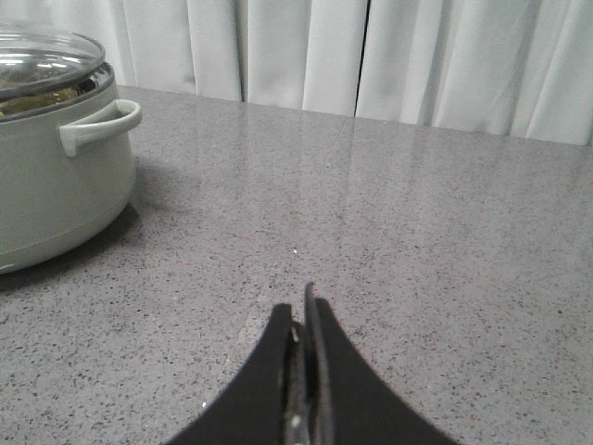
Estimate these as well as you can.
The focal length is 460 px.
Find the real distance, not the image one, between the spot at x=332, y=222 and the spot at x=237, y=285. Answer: about 5 inches
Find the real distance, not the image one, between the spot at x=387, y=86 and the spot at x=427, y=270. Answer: about 16 inches
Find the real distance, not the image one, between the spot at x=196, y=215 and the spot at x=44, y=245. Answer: about 6 inches
